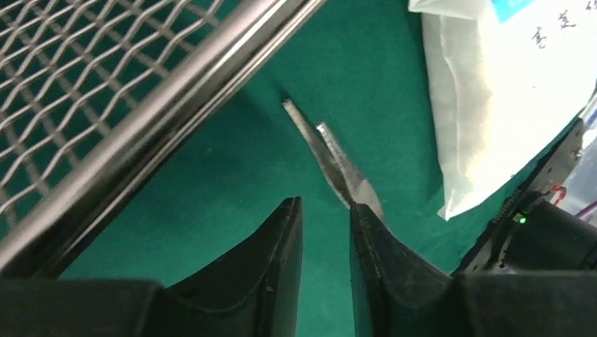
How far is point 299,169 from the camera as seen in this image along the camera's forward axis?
171 mm

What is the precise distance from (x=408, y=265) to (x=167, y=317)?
0.056m

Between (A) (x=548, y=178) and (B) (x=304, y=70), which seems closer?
(B) (x=304, y=70)

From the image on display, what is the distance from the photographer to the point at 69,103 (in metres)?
0.065

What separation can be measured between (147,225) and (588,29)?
0.173m

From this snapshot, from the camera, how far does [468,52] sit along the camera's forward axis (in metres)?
0.155

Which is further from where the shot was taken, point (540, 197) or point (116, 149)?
point (540, 197)

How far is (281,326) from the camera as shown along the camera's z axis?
0.362 ft

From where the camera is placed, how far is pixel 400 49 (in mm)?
174

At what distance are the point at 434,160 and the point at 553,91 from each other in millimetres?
74

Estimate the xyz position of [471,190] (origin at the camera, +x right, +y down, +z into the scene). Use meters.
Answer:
(0.090, 0.011, 0.226)

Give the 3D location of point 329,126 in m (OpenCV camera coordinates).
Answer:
(0.012, -0.016, 0.170)

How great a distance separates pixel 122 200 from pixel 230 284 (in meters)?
0.031

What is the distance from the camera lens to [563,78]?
170mm

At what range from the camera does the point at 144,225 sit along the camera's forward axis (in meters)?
0.139

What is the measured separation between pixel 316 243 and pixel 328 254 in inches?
0.57

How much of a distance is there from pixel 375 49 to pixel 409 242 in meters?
0.135

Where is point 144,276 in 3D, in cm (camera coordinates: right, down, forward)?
(-4.9, 3.5, 14.9)

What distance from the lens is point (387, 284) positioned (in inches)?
3.01

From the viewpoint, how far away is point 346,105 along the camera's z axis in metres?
0.170

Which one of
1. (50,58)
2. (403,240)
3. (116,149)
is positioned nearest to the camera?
(116,149)

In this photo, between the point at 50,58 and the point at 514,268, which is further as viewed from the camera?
the point at 514,268

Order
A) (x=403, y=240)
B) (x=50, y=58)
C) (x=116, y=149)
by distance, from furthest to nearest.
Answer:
1. (x=403, y=240)
2. (x=50, y=58)
3. (x=116, y=149)
